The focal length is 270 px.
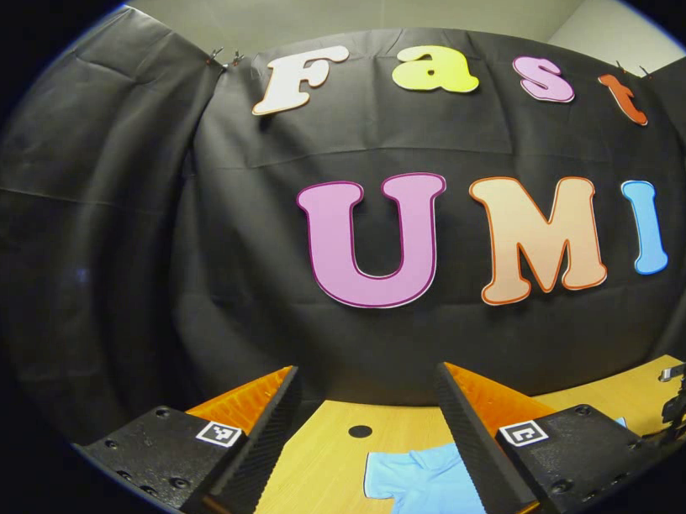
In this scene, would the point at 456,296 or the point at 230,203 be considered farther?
the point at 230,203

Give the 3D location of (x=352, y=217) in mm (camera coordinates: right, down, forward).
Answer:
(19, -90, 542)

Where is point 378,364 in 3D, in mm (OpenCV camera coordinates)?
(74, 275, 552)

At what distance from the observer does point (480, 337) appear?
0.49 m

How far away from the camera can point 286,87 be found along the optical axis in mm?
634

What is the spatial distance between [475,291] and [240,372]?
0.62m

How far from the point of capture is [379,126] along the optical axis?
21.49 inches

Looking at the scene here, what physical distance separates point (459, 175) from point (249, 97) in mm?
688

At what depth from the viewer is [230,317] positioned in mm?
617

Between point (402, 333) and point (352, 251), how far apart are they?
218 millimetres

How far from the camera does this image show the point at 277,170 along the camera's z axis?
1.977 feet

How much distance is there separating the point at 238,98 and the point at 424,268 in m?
0.81

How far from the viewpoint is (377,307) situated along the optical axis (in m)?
0.53

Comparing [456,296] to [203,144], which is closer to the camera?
[456,296]

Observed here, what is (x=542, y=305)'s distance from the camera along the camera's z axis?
43.6cm

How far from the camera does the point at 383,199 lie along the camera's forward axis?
0.53 metres

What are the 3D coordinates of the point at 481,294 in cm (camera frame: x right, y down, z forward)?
(27.3, 8.7, 47.9)

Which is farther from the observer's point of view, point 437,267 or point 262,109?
point 262,109

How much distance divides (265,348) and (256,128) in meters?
0.66

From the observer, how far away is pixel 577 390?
0.39 meters

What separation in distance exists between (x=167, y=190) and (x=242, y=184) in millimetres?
239
